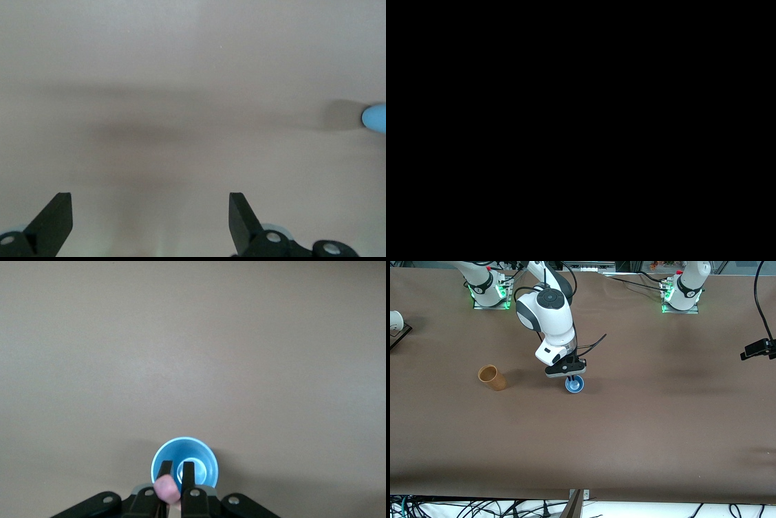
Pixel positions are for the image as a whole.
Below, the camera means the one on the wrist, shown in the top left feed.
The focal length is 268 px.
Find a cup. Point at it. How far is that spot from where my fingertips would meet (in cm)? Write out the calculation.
Where the fingertips would meet: at (150, 198), depth ≈ 16.4 cm
Cup: at (375, 116), depth ≈ 60.7 cm
Ahead = object depth − fingertip depth = 60.7 − 16.4 = 44.3 cm
Right of the fingertips ≈ 48.7 cm
Down from the fingertips ≈ -1.9 cm
Straight-line distance = √(ahead² + right² + down²) = √(44.3² + 48.7² + (-1.9)²) = 65.9 cm
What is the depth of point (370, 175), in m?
0.69
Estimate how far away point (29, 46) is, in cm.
52.4
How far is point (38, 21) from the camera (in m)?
0.51
